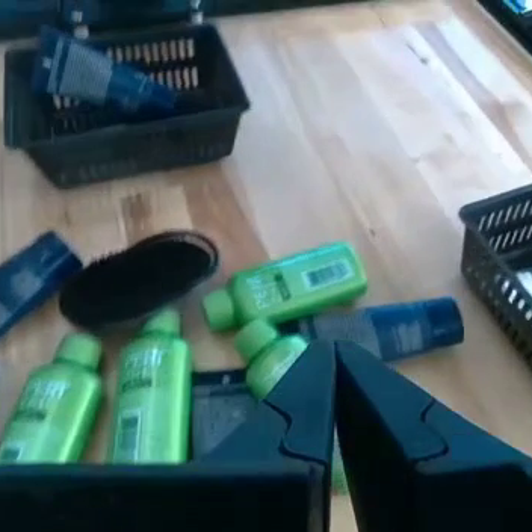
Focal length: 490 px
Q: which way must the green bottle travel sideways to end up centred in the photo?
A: right
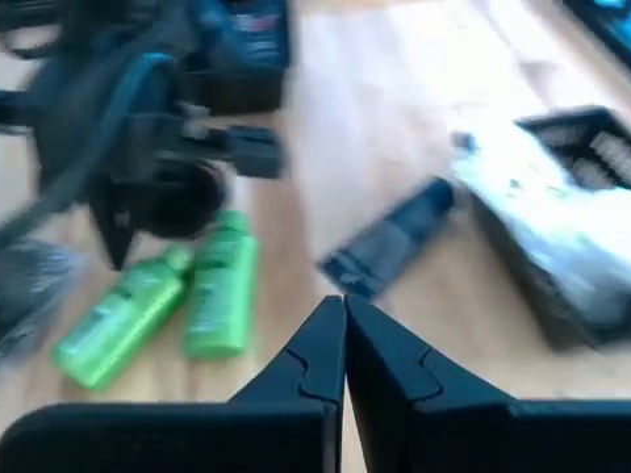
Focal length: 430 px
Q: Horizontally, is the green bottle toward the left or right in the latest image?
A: left
